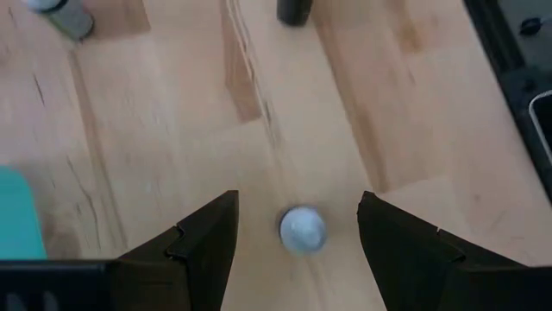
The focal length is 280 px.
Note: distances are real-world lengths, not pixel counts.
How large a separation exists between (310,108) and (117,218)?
0.367ft

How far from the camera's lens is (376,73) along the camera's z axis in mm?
156

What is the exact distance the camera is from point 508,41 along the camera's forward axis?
0.162 m

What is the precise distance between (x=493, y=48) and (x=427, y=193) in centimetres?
9.7

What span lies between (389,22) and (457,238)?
13.7 cm

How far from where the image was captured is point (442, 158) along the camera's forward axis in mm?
153

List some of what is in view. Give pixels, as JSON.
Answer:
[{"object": "white cap", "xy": [302, 230]}]

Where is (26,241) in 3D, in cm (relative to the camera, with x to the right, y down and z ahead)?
(-11.7, 3.8, 12.8)

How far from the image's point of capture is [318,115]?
151 mm

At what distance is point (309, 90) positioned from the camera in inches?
5.99

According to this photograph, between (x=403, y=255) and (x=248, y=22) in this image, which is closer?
(x=403, y=255)

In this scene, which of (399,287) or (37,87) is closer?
(399,287)

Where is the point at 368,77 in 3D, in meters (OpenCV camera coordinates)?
(0.051, -0.045, 0.156)

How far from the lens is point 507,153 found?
0.156 meters

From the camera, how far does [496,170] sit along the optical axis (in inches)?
6.07

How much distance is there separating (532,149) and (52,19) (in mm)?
258

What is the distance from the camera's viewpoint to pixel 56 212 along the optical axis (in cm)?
13.3
